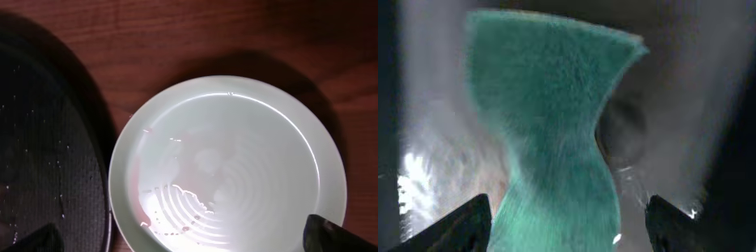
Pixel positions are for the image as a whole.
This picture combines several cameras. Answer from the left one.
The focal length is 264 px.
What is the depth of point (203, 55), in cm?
22.7
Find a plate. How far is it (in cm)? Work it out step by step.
Position in the image: (227, 178)
Endpoints: (110, 183), (345, 183)
Apparent span = 345 - 110 = 235 px
Real span ≈ 18.8 cm
Distance = focal length × real span / apparent span = 264 × 18.8 / 235 = 21.1 cm
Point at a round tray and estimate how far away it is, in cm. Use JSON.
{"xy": [0, 162], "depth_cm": 29.3}
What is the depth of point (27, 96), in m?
0.272
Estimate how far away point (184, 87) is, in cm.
20.3
